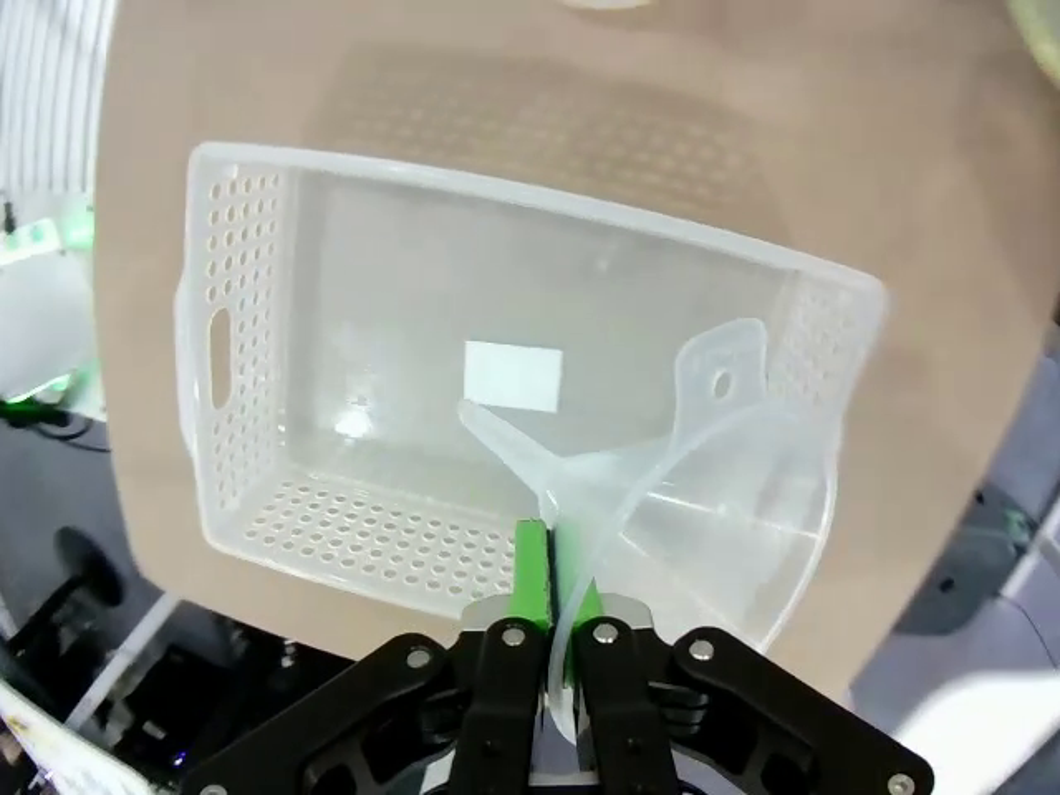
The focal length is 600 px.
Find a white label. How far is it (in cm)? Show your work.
Location: (514, 375)
Edge pixels: (464, 371), (560, 382)
Span in the image = sqrt((560 - 464)^2 + (382 - 371)^2) = 97 px
Physical span ≈ 5.1 cm
Distance from the camera = focal length * physical span / span in the image = 600 * 5.1 / 97 = 31.5 cm
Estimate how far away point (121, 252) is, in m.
0.309
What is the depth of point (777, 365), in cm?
29.1
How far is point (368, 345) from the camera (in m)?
0.318
